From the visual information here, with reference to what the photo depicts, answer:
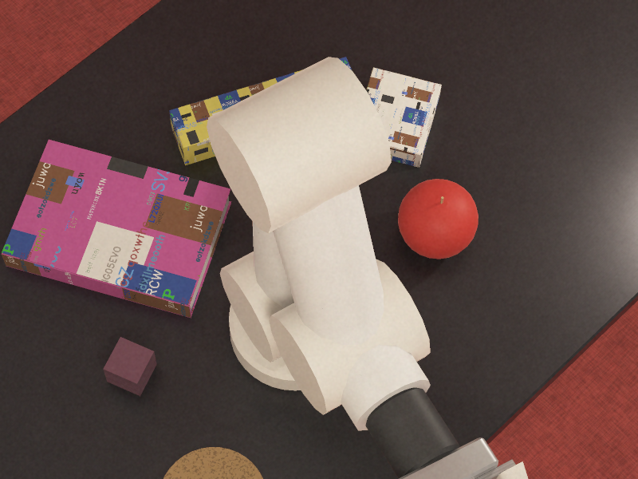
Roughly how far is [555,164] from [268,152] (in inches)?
21.17

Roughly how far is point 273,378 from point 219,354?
6.6cm

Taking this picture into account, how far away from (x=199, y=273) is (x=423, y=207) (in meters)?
0.216

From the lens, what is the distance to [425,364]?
144.3cm

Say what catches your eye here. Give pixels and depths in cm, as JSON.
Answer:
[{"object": "box", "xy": [404, 112], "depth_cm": 152.4}, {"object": "block", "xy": [130, 366], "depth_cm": 140.0}]

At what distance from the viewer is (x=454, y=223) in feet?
4.702

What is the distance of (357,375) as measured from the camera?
4.060 ft

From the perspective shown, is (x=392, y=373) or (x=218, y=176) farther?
(x=218, y=176)

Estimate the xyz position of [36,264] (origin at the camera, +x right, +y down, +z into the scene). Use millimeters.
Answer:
(-264, 23, 1449)

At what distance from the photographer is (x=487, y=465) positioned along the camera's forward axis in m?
1.222

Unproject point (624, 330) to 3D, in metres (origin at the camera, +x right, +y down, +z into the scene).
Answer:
(0.486, 0.145, 2.471)

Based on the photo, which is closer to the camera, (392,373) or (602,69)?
(392,373)

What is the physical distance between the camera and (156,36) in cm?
158.6

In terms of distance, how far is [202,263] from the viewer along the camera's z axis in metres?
1.450

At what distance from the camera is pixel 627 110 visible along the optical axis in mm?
1562

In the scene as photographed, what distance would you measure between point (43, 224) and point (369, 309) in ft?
1.284

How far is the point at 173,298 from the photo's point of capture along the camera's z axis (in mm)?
1435
